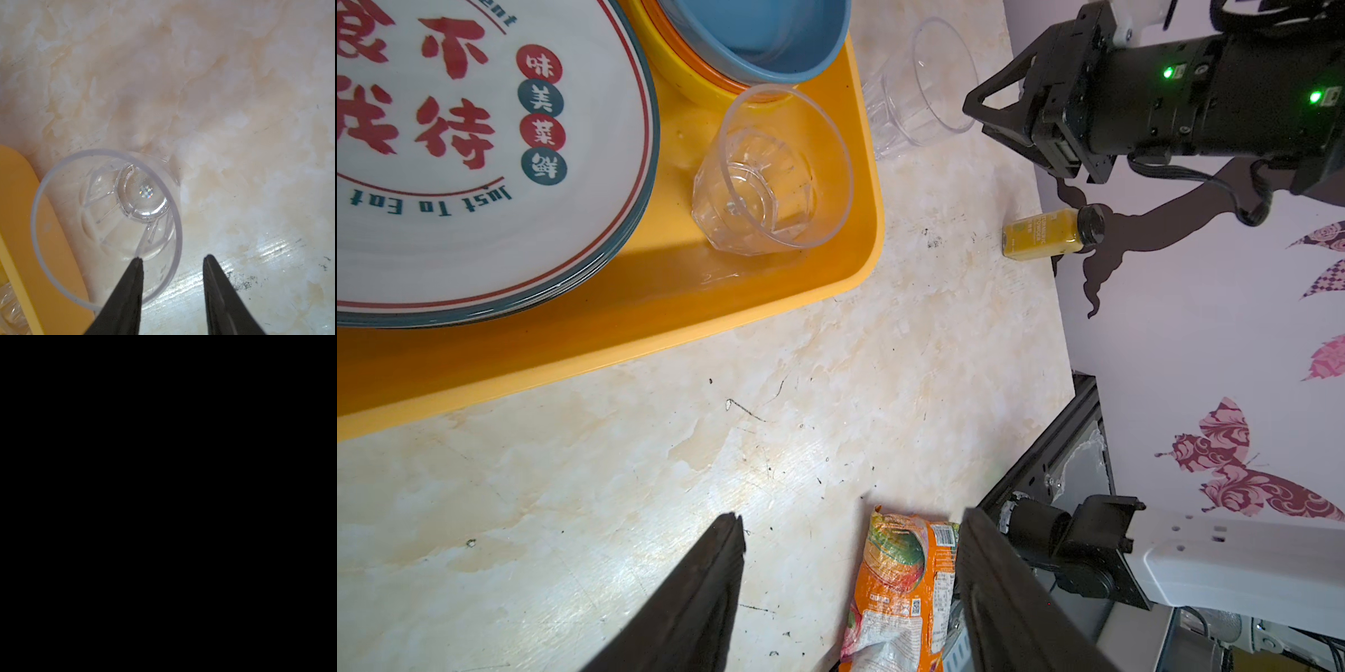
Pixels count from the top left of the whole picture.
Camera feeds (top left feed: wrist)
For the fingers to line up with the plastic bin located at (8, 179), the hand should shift 13 centimetres left.
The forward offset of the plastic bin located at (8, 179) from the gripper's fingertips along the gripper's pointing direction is 7 centimetres.
